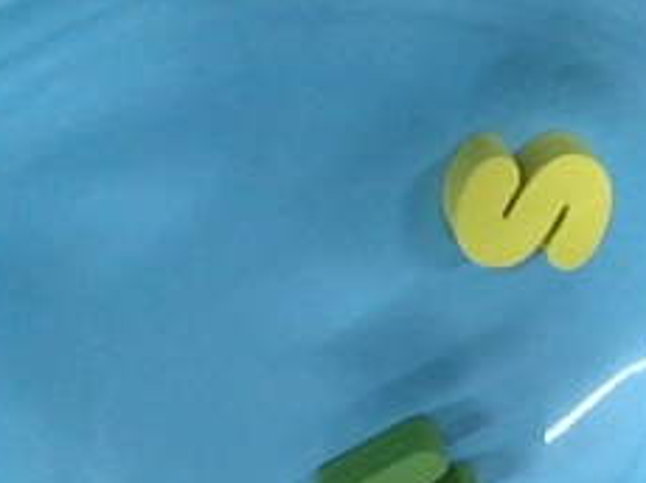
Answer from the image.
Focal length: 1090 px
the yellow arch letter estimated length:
25 millimetres.
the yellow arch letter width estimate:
17 millimetres.
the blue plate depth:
155 millimetres.
